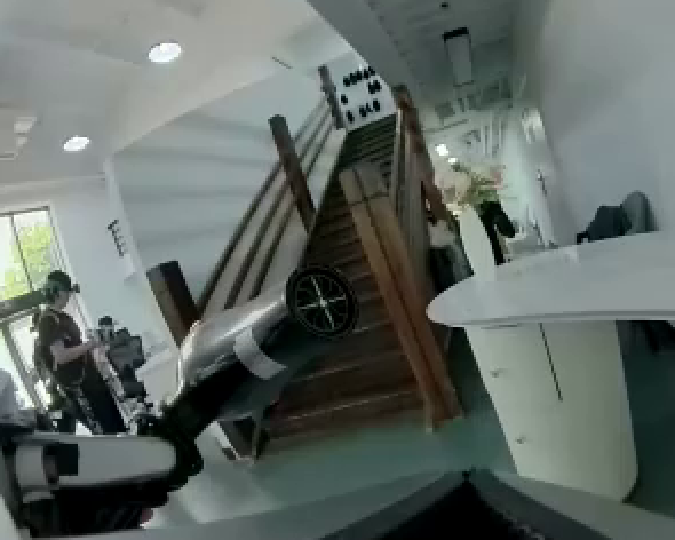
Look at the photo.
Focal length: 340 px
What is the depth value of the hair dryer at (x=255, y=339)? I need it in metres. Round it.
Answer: around 0.21m
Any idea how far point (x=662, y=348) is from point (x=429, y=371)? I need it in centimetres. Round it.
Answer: around 118cm
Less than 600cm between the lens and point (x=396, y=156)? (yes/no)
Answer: yes
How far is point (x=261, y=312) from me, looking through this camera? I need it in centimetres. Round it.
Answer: around 21cm
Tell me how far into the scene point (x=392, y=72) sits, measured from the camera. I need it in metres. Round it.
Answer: around 3.09m
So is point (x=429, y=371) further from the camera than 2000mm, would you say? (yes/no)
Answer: no
